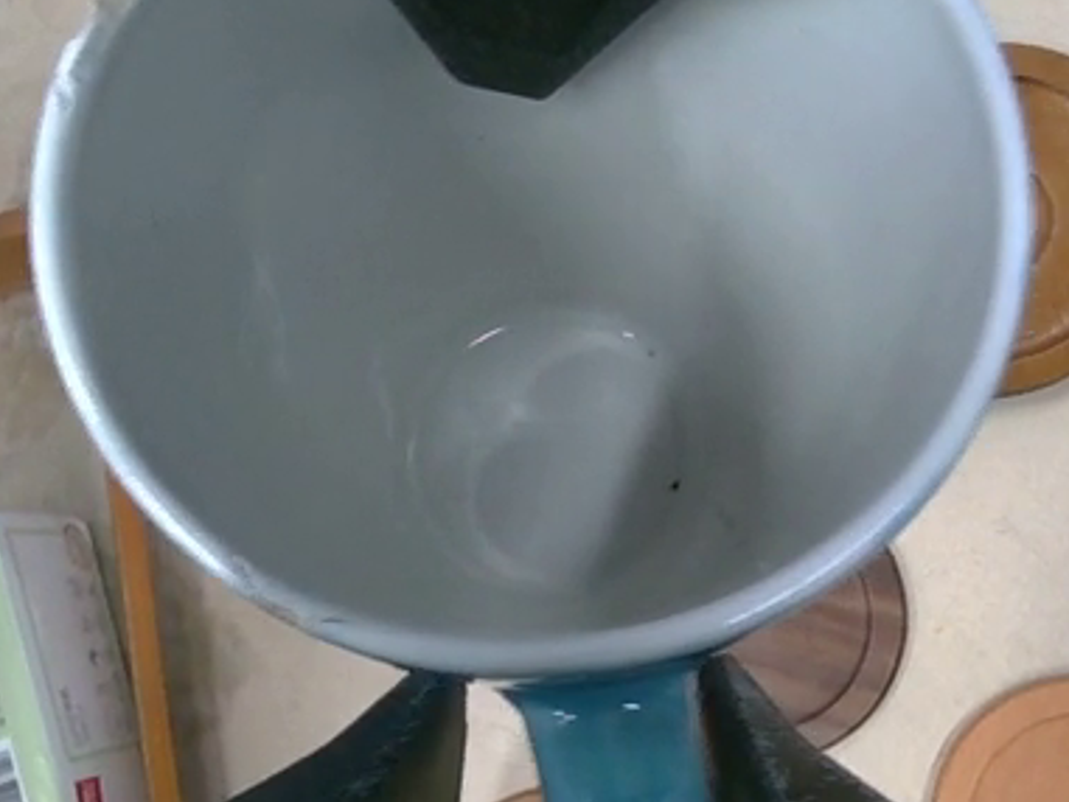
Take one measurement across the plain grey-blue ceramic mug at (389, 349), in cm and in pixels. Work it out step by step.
Real span ~ 7.0 cm
Opposite edges: (33, 210), (881, 543)
Span in pixels = sqrt((881 - 33)**2 + (543 - 210)**2) = 911 px
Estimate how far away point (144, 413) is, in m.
0.086
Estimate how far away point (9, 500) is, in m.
0.413
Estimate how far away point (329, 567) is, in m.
0.096
